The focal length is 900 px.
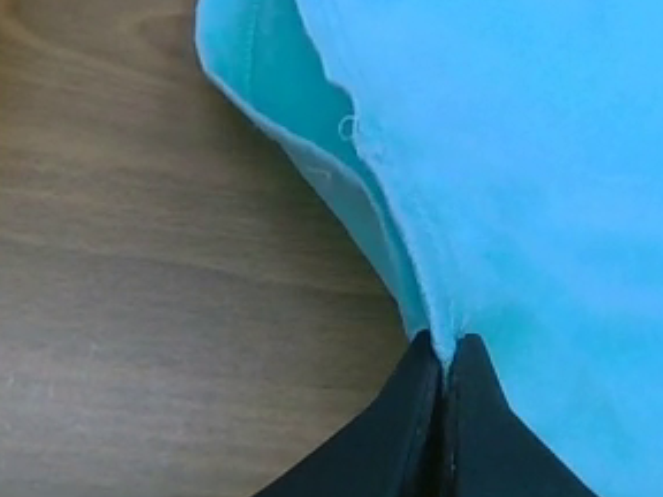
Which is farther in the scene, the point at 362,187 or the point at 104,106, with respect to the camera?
the point at 104,106

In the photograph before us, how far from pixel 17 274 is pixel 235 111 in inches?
2.78

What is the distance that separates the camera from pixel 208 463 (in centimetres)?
23.4

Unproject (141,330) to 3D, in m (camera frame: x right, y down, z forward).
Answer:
(-0.047, 0.021, 0.240)

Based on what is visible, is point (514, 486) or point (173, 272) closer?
point (514, 486)

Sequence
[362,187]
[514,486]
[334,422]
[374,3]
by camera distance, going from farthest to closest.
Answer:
[374,3], [334,422], [362,187], [514,486]

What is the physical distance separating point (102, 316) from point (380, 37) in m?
0.109

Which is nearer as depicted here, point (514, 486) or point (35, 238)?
point (514, 486)

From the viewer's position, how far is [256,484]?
0.767ft

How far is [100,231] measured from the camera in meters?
0.245

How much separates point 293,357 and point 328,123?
0.211 feet

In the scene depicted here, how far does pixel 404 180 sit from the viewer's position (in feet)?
0.831

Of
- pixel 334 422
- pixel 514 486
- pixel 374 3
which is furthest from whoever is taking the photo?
pixel 374 3

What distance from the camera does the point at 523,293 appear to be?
9.87 inches

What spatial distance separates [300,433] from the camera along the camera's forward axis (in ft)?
0.783

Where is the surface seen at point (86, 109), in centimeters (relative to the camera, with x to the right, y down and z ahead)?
(-6.4, -3.7, 25.3)

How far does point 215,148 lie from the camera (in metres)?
0.255

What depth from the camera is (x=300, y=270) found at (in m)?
0.250

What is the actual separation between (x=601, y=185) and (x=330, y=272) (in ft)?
0.284

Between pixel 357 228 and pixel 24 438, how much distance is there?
9.4 centimetres

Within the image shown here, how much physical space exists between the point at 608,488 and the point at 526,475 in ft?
0.557

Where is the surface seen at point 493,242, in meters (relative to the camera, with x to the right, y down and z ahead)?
(0.046, -0.002, 0.254)

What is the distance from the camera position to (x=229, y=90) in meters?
0.246
